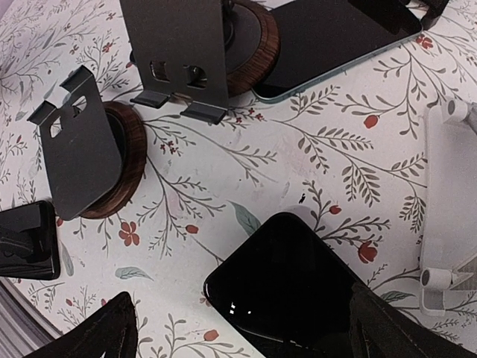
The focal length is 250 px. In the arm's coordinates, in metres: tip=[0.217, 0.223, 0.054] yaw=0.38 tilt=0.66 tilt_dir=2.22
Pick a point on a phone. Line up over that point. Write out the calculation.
Phone: pixel (282, 290)
Spot straight below the gripper: (256, 285)
Error right in the image: about 0.014 m
Error up in the image: about -0.003 m
Image right, in the arm's axes = (cos(yaw), sin(yaw)) = (cos(0.38), sin(0.38)) = (0.929, 0.371)
Image up, in the arm's axes = (-sin(yaw), cos(yaw)) = (-0.371, 0.929)
Move = error right * image right + error up * image up = 0.014 * (0.929, 0.371) + (-0.003) * (-0.371, 0.929) = (0.014, 0.002) m
Goal = tip + move = (0.217, 0.223) + (0.014, 0.002) = (0.231, 0.225) m
Length of the move = sqrt(0.014^2 + 0.002^2) = 0.014 m
Lined up before the move (within 0.02 m)? 0.014 < 0.02, so yes
